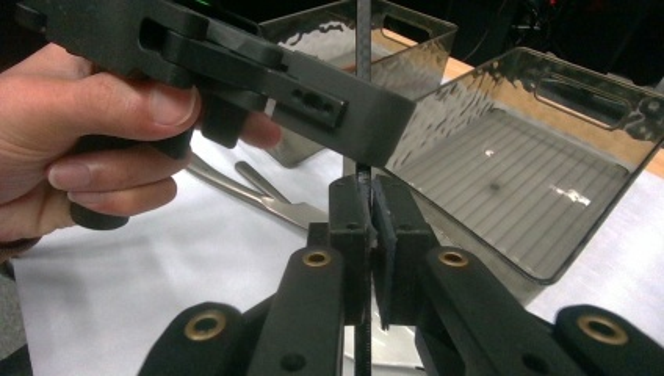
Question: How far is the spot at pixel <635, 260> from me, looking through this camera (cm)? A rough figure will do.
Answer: 26

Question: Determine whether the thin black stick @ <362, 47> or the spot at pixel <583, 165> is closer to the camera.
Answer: thin black stick @ <362, 47>

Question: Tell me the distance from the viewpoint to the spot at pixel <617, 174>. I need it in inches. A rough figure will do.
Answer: 13

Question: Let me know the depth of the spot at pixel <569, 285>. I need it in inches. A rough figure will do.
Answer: 10

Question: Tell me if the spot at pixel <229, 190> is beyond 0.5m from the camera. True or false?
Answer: False

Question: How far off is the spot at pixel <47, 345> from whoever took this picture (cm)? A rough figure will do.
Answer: 21

